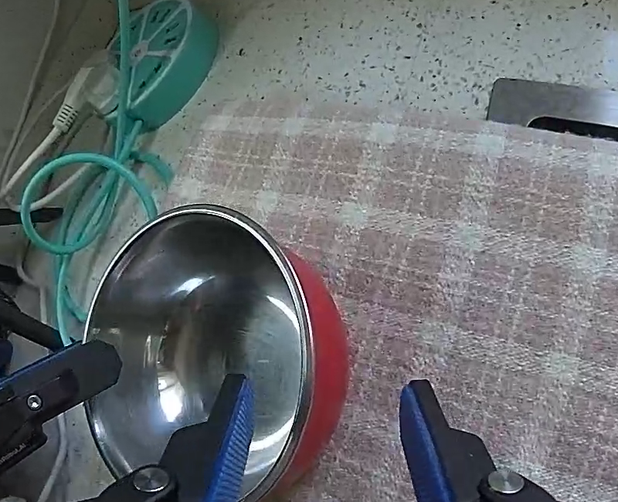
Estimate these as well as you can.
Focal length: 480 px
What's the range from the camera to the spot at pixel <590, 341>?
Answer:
0.141 m.
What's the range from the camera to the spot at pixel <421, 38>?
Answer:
0.245 m.
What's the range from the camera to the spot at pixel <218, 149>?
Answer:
0.248 m.
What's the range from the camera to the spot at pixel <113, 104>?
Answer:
0.321 m.
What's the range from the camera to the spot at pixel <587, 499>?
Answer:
0.126 m.
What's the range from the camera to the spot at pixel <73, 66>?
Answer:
0.397 m.
